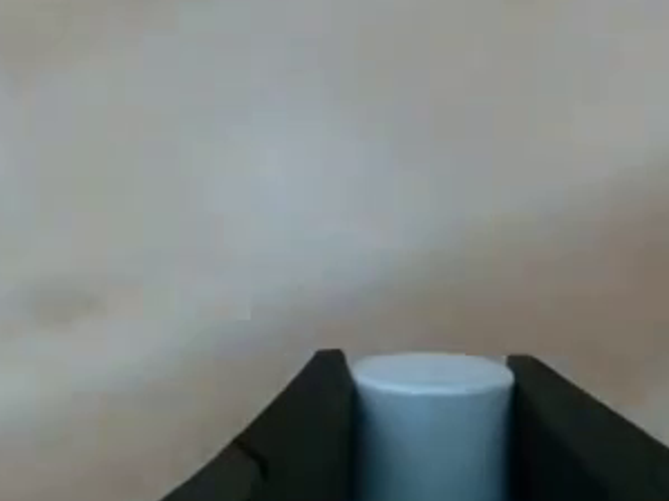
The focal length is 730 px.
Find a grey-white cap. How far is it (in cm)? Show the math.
Location: (428, 403)
Edge pixels: (361, 448), (504, 448)
Apparent size = 504 − 361 = 143 px
True size ≈ 1.8 cm
Depth = focal length × true size ÷ apparent size = 730 × 1.8 ÷ 143 = 9.2 cm
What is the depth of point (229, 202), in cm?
15.2
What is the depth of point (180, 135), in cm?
15.5
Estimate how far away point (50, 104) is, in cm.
16.0
